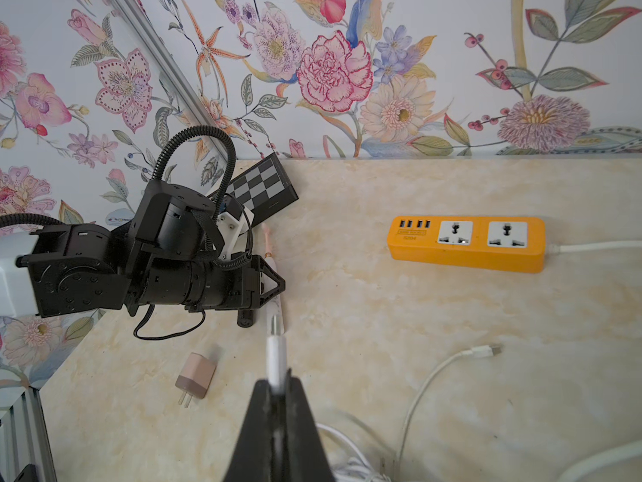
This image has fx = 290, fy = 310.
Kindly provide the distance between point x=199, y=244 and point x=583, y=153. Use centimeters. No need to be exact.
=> 51 centimeters
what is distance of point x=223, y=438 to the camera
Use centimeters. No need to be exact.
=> 35 centimeters
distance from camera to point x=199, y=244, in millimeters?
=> 265 millimeters
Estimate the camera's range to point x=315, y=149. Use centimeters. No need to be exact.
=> 66 centimeters
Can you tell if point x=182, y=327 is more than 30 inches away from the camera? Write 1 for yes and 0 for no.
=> 0
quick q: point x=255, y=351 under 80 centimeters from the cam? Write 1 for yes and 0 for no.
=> 1
